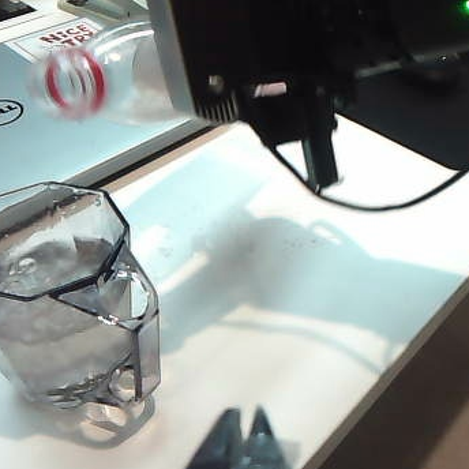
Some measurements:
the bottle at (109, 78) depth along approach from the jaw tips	21 cm
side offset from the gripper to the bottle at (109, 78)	left by 8 cm
